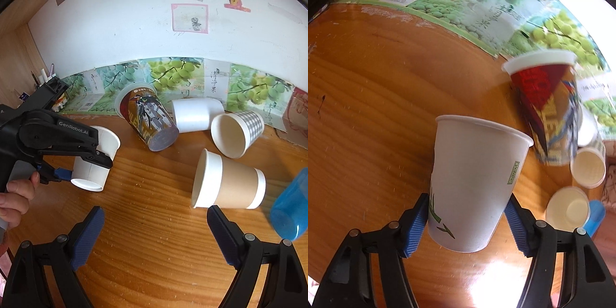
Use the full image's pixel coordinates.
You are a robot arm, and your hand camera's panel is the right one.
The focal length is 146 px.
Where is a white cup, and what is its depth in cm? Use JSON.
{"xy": [472, 185], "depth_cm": 7.7}
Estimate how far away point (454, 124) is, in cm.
7.5
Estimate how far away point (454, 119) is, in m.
0.074
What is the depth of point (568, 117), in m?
0.109
